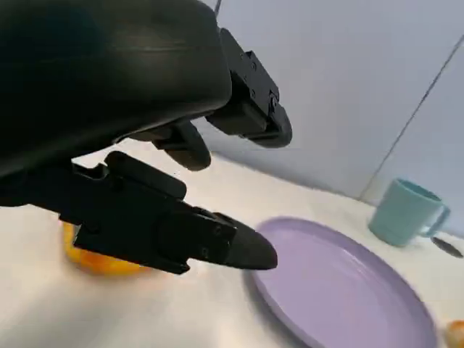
1. Tell me the width of the teal mug seen at x=406, y=212 in the real world. (Unit: cm) Leave out the unit.
9.6
2. In terms of depth, which comes first from the camera: the teal mug seen at x=406, y=212 or the plate seen at x=341, y=291?
plate
3. How long would a straight line from the plate seen at x=341, y=291 to the teal mug seen at x=406, y=212 be, in cm? Leave out the unit.
19.8
